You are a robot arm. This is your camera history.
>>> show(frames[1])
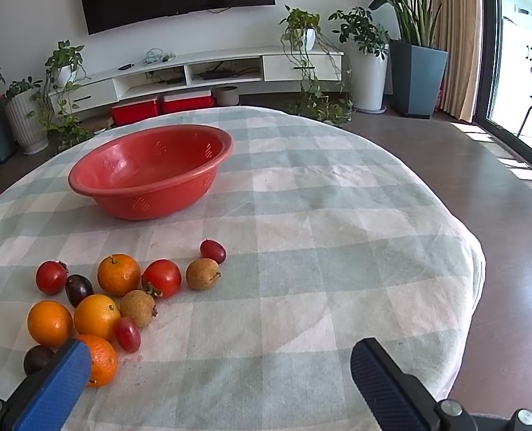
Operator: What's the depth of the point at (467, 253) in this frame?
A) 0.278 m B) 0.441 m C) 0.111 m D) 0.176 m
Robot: A
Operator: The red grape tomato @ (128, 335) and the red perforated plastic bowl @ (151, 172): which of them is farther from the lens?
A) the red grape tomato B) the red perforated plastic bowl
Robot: B
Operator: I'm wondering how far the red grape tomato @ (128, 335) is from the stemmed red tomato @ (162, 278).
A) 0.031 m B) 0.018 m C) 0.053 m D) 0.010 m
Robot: C
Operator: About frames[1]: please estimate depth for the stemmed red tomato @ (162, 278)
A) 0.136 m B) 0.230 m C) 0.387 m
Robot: B
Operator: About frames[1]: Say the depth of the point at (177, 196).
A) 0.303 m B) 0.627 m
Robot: A
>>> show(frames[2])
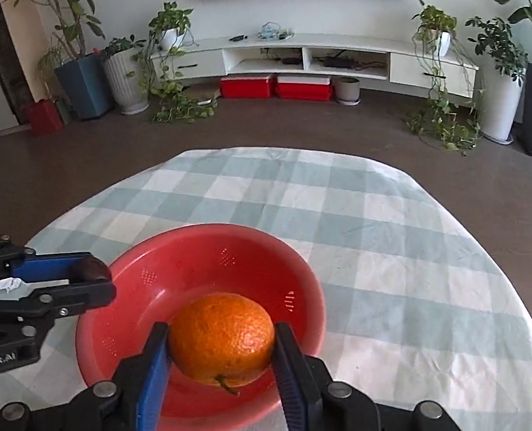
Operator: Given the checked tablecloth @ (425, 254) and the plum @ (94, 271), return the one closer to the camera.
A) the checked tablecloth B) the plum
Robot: B
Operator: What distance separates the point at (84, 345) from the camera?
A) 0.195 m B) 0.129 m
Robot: A
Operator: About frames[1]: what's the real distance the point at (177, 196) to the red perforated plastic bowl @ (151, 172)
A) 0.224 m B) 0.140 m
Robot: B
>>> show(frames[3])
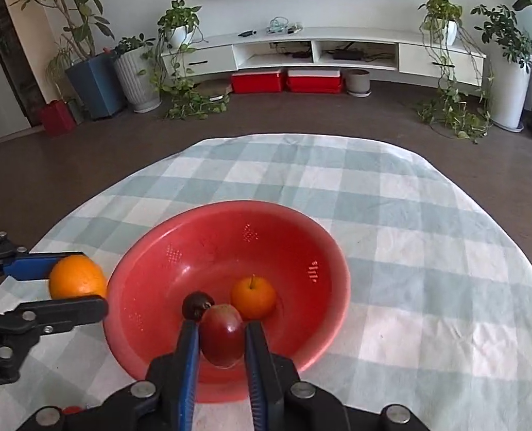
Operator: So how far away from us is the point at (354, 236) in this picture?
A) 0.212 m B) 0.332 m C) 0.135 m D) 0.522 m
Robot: B
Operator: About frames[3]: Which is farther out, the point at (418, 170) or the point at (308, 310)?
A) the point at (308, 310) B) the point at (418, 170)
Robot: B
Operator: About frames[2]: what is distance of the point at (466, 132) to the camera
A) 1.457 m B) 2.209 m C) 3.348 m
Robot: A
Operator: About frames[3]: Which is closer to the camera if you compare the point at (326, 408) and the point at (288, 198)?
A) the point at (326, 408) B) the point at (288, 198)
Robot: A
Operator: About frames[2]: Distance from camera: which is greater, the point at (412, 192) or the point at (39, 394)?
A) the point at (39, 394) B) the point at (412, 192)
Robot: B
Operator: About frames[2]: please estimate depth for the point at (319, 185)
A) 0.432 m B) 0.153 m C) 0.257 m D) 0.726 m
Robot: A
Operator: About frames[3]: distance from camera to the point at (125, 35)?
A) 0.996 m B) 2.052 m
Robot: B
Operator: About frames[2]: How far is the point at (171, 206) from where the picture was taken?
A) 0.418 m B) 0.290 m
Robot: A
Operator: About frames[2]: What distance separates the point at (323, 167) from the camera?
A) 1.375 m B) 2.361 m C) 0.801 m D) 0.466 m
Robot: D
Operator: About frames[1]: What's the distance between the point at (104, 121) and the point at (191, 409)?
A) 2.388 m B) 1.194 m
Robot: A
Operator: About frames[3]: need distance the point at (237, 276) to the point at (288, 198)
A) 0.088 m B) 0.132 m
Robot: B
